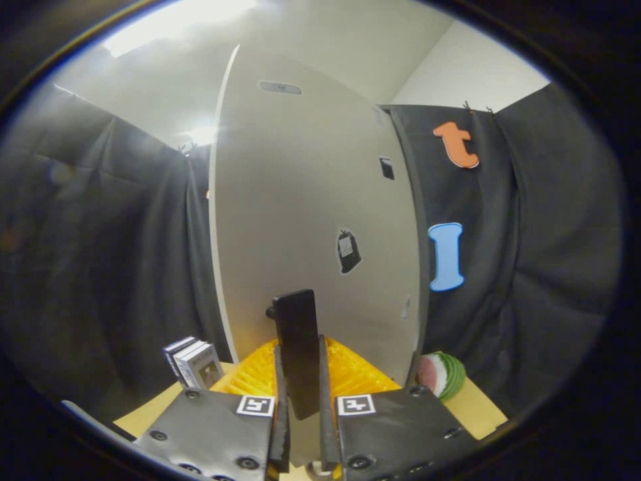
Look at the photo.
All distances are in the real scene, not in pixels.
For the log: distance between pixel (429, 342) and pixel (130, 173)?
144.1 centimeters.
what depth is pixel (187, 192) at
80.8 centimeters.
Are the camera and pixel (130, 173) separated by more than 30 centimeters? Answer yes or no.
Yes.
